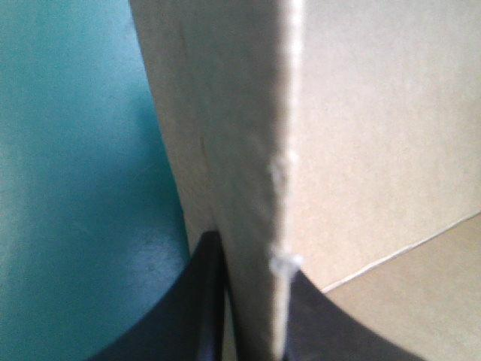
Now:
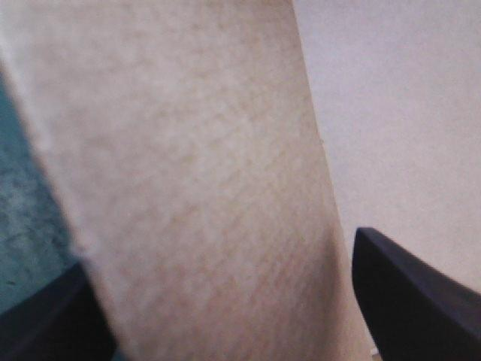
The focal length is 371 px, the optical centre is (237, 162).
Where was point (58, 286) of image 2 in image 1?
on the gripper
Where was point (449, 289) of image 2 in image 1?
on the gripper
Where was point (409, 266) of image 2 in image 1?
on the gripper
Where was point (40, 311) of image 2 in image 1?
on the gripper
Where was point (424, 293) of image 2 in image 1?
on the gripper
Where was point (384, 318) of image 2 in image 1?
on the gripper
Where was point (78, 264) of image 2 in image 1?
on the gripper
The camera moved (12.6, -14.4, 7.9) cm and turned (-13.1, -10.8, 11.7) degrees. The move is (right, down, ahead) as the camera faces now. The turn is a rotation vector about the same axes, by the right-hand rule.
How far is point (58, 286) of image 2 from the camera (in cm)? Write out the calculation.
Match in image 1: it moves with the camera, so can't triangulate
Depth ≈ 8.7 cm
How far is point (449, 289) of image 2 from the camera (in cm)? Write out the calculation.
Match in image 1: it moves with the camera, so can't triangulate
Depth ≈ 8.1 cm
